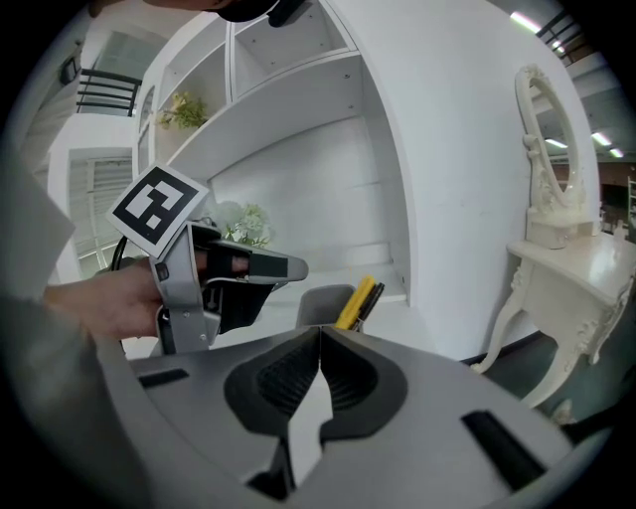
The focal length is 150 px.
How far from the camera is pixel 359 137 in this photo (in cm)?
39.9

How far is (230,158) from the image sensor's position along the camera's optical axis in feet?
1.540

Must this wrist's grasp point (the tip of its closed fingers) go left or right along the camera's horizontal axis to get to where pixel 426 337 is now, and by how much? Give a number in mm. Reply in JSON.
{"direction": "right", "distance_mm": 181}

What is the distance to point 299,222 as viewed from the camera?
0.535m

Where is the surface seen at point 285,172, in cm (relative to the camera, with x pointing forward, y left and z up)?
(49.2, 12.4, 29.1)

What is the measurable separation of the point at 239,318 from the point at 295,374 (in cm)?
11.0

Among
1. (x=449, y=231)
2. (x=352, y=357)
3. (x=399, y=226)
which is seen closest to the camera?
(x=352, y=357)

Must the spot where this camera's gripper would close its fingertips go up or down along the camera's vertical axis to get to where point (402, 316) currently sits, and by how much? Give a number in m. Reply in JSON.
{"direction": "down", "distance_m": 0.068}

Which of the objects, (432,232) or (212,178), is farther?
(212,178)

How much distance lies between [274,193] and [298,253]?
0.797ft

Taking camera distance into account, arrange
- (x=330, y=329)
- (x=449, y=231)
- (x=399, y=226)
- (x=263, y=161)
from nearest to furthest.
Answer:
1. (x=330, y=329)
2. (x=399, y=226)
3. (x=449, y=231)
4. (x=263, y=161)

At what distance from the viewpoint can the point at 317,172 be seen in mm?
468

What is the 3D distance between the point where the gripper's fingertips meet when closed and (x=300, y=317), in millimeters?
117

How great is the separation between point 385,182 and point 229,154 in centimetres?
53.7

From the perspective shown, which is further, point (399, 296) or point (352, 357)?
point (399, 296)

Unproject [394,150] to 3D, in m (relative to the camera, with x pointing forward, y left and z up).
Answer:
(0.206, -0.122, 0.172)

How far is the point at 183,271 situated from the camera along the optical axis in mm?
81

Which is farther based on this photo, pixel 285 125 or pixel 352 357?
pixel 285 125

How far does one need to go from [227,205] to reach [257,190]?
13.54 inches

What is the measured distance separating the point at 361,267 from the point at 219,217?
1.367 ft

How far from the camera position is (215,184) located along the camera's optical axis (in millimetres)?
576

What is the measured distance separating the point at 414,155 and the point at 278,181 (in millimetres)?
470

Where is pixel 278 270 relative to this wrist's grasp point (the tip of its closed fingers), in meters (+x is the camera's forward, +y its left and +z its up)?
(0.032, 0.032, 0.037)

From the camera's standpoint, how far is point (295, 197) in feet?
1.677

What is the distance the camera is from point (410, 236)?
231mm

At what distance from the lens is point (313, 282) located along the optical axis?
458 millimetres

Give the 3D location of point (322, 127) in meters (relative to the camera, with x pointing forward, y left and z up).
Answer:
(0.414, -0.007, 0.421)
